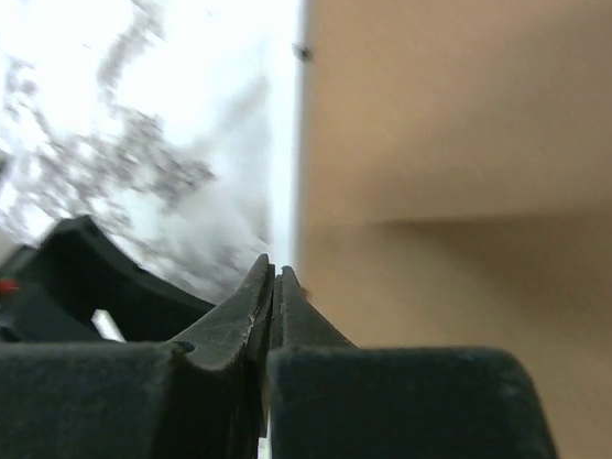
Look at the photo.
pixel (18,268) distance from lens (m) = 0.180
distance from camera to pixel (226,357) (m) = 0.074
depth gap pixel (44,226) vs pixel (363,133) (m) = 0.313
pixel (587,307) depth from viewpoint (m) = 0.129
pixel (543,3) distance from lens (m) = 0.115
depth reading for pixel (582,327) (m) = 0.131
